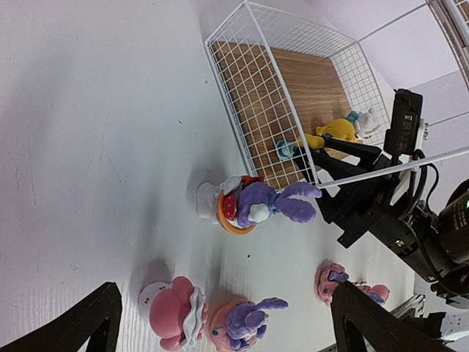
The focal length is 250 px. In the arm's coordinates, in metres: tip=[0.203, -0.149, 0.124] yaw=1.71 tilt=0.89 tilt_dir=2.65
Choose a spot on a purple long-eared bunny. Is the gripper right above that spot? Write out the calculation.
Purple long-eared bunny: pixel (259, 193)
Spot straight below the gripper: (139, 263)
Error right in the picture ~ 0.067 m
Error up in the picture ~ 0.057 m
Picture right, in the arm's axes = (cos(yaw), sin(yaw)) = (cos(1.71), sin(1.71)) = (-0.139, 0.990)
Picture up, in the arm's axes = (-sin(yaw), cos(yaw)) = (-0.990, -0.139)
Move = error right * picture right + error up * picture up = 0.067 * (-0.139, 0.990) + 0.057 * (-0.990, -0.139) = (-0.066, 0.058) m
New position = tip + move = (0.203, -0.149) + (-0.066, 0.058) = (0.137, -0.091) m
Length of the move = sqrt((-0.066)**2 + 0.058**2) = 0.088 m
Lined up (within 0.02 m)? 0.088 >= 0.02, so no
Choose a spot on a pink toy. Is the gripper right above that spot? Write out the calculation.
Pink toy: pixel (178, 307)
Spot straight below the gripper: (139, 263)
Error right in the picture ~ 0.012 m
Error up in the picture ~ -0.025 m
Picture right, in the arm's axes = (cos(yaw), sin(yaw)) = (cos(1.71), sin(1.71)) = (-0.139, 0.990)
Picture up, in the arm's axes = (-sin(yaw), cos(yaw)) = (-0.990, -0.139)
Move = error right * picture right + error up * picture up = 0.012 * (-0.139, 0.990) + (-0.025) * (-0.990, -0.139) = (0.023, 0.015) m
New position = tip + move = (0.203, -0.149) + (0.023, 0.015) = (0.226, -0.134) m
Length of the move = sqrt(0.023**2 + 0.015**2) = 0.027 m
Lined up (within 0.02 m)? 0.027 >= 0.02, so no
